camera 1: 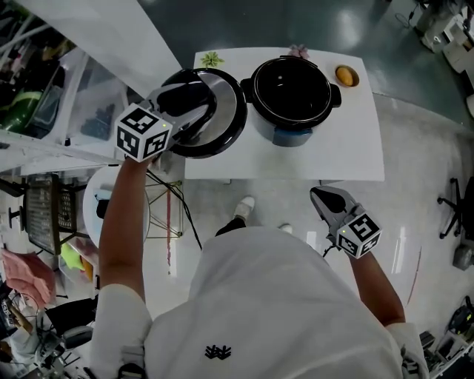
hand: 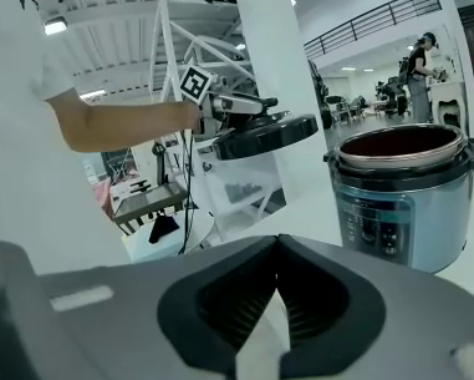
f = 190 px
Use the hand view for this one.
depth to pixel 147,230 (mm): 998
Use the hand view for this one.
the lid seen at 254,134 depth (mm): 315
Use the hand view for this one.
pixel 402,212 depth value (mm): 175
